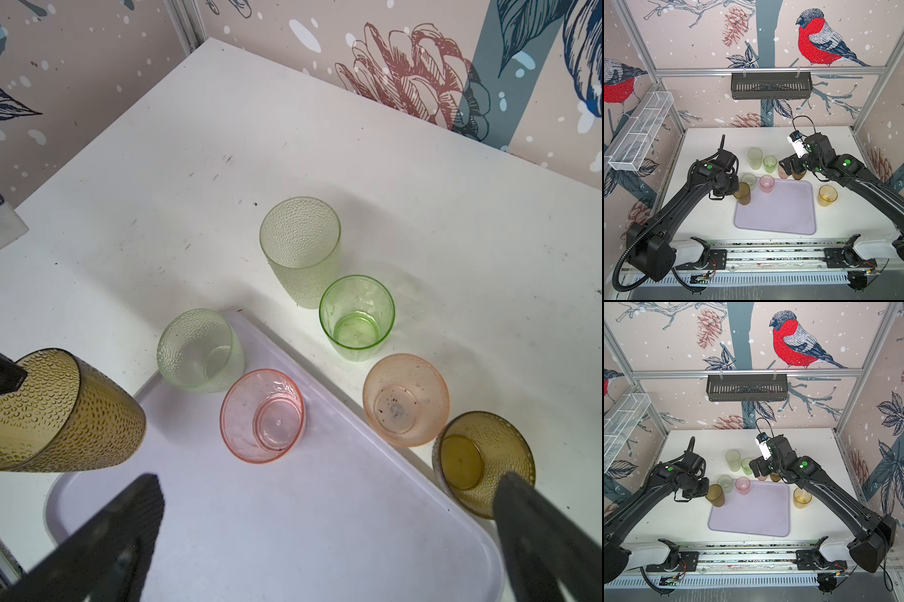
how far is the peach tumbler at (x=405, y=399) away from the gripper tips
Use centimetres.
28.5cm.
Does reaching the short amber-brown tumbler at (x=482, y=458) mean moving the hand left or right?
Right.
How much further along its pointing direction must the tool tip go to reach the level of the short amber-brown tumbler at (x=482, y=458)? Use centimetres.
16.7cm.
